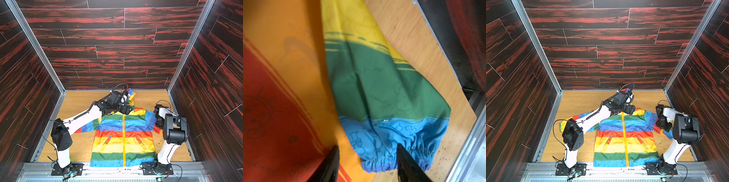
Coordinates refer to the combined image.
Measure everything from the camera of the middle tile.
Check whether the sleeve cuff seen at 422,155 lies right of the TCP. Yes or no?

Yes.

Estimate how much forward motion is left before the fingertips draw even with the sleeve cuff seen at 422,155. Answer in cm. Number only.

1.1

